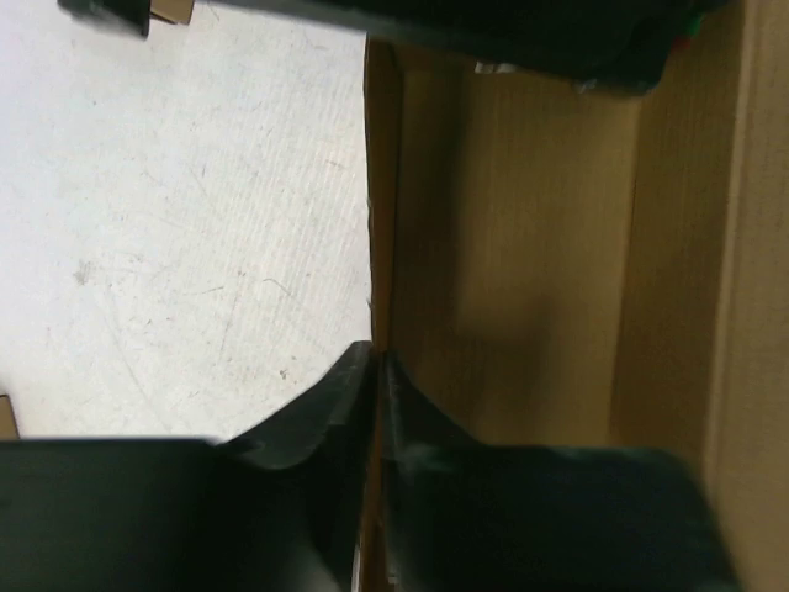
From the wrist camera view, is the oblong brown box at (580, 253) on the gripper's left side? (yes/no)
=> no
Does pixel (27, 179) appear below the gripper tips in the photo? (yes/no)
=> No.
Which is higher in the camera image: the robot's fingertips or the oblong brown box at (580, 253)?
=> In the camera image, the oblong brown box at (580, 253) appears higher than the robot's fingertips.
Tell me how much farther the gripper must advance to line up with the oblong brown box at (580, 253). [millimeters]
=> 44mm ahead.
